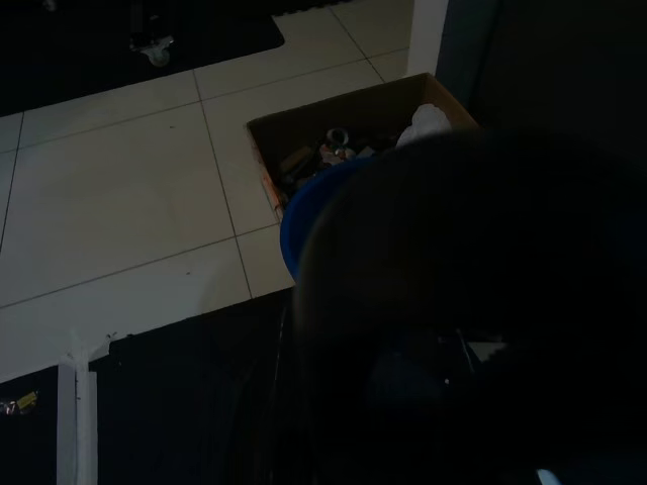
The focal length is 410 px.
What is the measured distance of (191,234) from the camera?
942 millimetres

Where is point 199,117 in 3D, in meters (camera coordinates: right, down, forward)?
(-0.364, -0.366, 1.172)

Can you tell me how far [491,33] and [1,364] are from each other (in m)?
1.195

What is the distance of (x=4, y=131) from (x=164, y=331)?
0.889m

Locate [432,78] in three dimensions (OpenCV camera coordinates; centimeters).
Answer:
(23.6, -37.4, 91.2)

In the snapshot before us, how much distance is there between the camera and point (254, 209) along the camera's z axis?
0.973 meters

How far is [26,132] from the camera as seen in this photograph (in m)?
1.181

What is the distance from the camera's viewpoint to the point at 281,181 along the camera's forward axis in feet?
3.157

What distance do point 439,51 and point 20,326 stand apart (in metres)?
1.051

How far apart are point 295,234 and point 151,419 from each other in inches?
16.51

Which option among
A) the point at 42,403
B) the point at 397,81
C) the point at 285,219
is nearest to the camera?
the point at 285,219

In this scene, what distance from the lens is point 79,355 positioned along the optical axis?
0.795 meters

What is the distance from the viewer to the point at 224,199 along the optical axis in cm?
99.6

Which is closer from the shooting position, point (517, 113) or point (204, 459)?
point (204, 459)

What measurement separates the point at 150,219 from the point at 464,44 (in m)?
0.816

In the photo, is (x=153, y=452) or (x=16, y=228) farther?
(x=16, y=228)

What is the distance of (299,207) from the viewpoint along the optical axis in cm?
62.3

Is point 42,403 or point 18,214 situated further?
point 18,214

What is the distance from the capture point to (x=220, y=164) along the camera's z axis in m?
1.062

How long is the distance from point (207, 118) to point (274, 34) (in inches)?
17.93

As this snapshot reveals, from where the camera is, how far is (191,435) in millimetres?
688

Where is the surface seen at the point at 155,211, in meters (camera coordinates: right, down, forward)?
(-0.413, -0.081, 0.986)

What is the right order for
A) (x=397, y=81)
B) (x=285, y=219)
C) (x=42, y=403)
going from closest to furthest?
1. (x=285, y=219)
2. (x=42, y=403)
3. (x=397, y=81)
